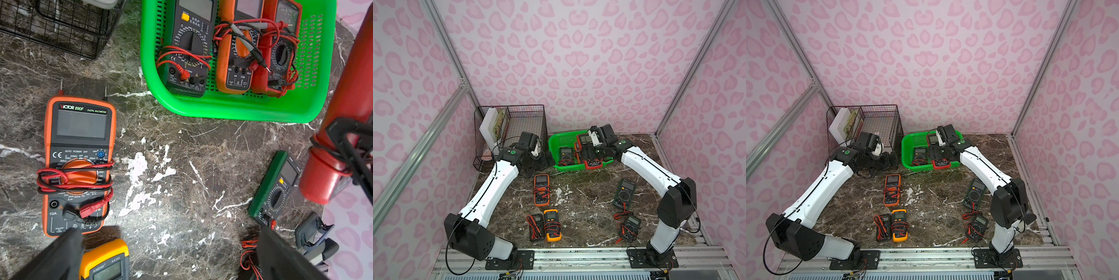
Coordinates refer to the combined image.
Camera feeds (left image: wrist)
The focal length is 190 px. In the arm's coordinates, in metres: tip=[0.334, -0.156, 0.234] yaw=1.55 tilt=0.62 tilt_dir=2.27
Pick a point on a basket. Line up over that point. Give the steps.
Basket: pixel (241, 111)
Going straight down, the gripper lands at: (109, 165)
Offset right in the image ≈ 0.178 m
Offset up in the image ≈ 0.068 m
Image right, in the arm's axes = (cos(yaw), sin(yaw)) = (cos(1.55), sin(1.55)) = (0.021, 1.000)
Image up, in the arm's axes = (-sin(yaw), cos(yaw)) = (-1.000, 0.021)
Move = offset right × image right + offset up × image up = 0.178 × (0.021, 1.000) + 0.068 × (-1.000, 0.021) = (-0.064, 0.179) m
New position = tip + move = (0.334, -0.156) + (-0.064, 0.179) = (0.270, 0.023) m
Distance to move = √((-0.064)² + 0.179²) = 0.190 m
Already lined up (within 0.02 m)? 0.190 ≥ 0.02, so no
